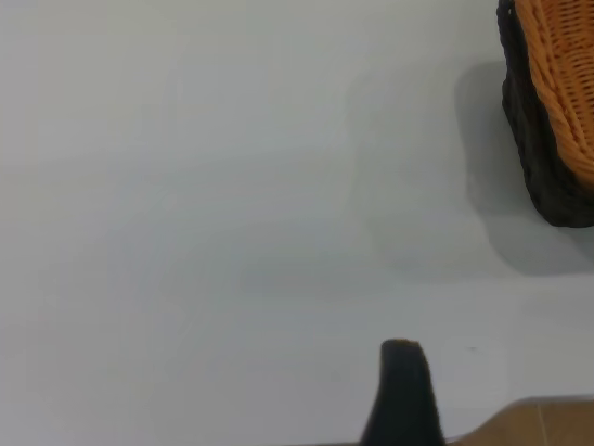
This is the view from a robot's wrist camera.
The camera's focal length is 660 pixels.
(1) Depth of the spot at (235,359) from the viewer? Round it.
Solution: 0.48 meters
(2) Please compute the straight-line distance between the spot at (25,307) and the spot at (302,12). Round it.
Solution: 0.35 meters
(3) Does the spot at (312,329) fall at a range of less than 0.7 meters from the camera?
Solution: Yes
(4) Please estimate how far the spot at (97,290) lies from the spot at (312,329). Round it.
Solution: 0.16 meters
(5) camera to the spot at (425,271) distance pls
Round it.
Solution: 0.51 meters
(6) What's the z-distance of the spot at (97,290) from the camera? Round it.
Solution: 0.51 meters
